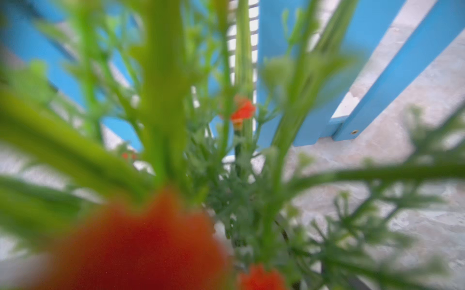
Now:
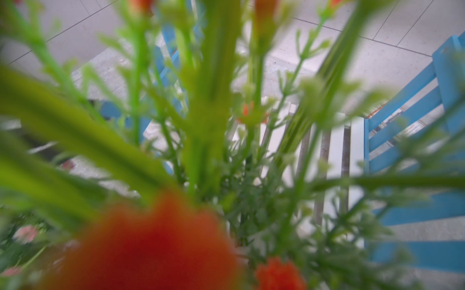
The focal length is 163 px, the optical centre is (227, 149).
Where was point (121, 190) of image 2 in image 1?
moved
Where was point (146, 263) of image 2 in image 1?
on the gripper
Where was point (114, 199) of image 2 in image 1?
moved
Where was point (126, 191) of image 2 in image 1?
moved
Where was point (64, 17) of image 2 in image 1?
out of view
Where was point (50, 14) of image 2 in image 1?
out of view
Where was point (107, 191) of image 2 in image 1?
moved
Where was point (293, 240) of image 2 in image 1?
on the gripper
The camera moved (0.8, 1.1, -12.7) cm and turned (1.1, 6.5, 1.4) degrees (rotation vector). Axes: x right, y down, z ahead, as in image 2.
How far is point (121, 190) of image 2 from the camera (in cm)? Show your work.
Match in image 1: it moved, so can't triangulate
Depth by eye ≈ 4.7 cm
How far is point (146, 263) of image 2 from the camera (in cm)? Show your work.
Match in image 1: it moves with the camera, so can't triangulate
Depth by eye ≈ 4.9 cm
